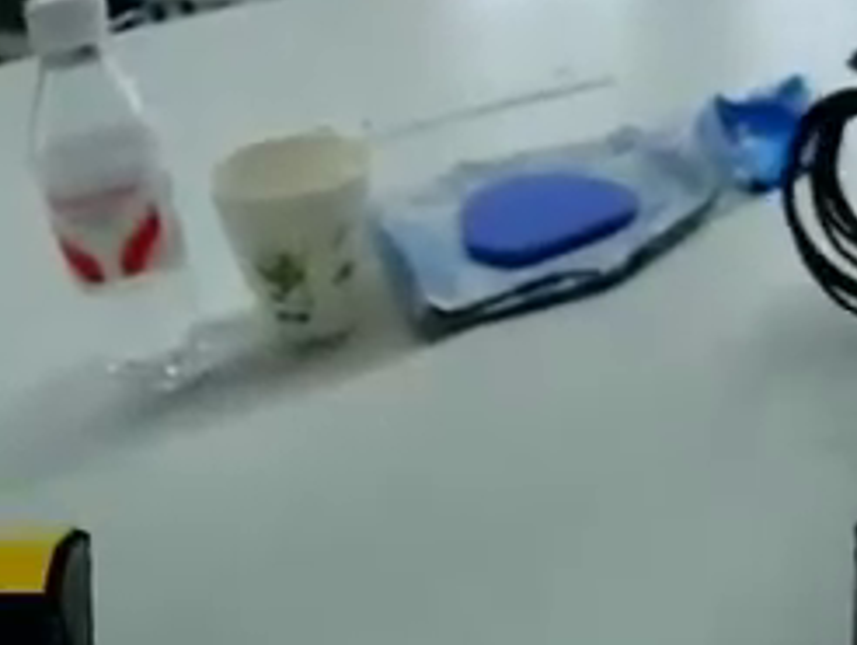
Operator: In a frame centered on the blue lid with image x pointing right, is the x coordinate of the blue packet seen at column 764, row 123 negative or positive?
Robot: positive
Operator: From the viewpoint of someone facing the lens, which side is the blue lid on when compared to the blue packet seen at column 764, row 123, right or left?
Robot: right
Operator: If this scene were split into depth-ordered layers for compositing, would the layer for the paper cup sit above the layer for the blue packet seen at column 764, row 123?
Robot: yes
Operator: Would the paper cup need a longer hook than the blue packet seen at column 764, row 123 to pull it in to the camera?
Robot: no
